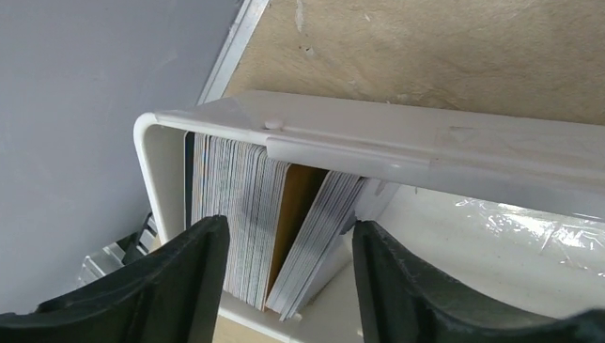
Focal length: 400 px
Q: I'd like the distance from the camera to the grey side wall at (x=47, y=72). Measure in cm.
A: approximately 18.2 centimeters
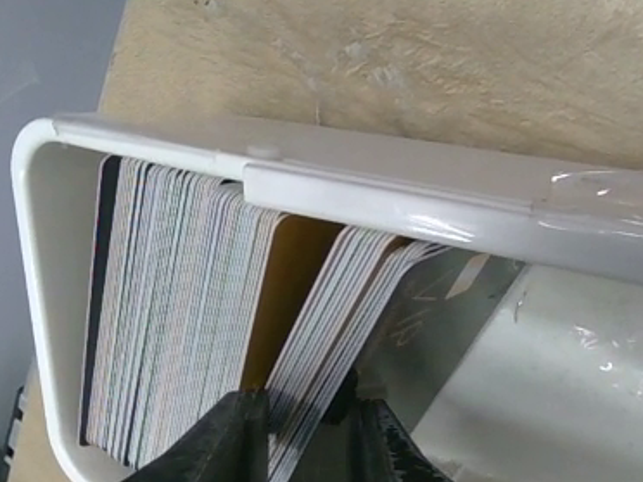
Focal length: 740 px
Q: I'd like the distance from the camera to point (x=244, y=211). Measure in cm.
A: approximately 14.0 centimeters
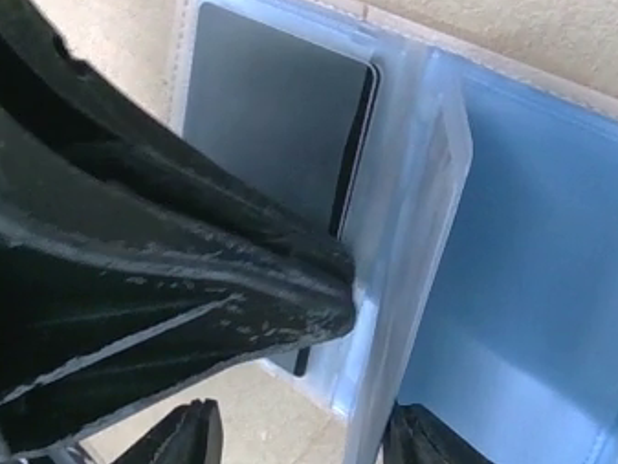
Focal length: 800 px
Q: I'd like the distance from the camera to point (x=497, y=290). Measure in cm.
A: approximately 17.1 centimeters
